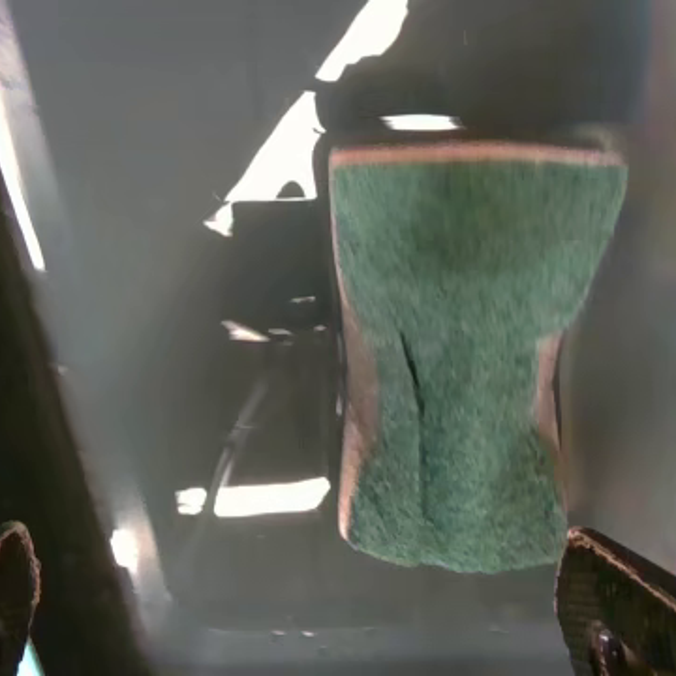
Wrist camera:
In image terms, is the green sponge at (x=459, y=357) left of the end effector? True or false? false
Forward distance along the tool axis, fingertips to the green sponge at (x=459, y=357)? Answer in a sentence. Looking down the gripper's axis, the fingertips are behind the green sponge at (x=459, y=357) by 0.038 meters.
